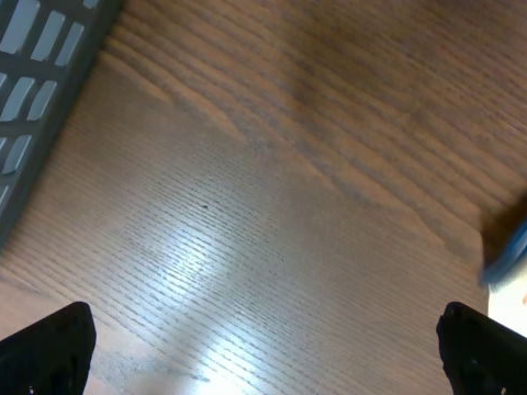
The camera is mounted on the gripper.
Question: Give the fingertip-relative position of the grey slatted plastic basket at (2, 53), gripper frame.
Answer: The displacement from the fingertips to the grey slatted plastic basket in the end-effector frame is 112 mm left, 62 mm up and 94 mm forward.

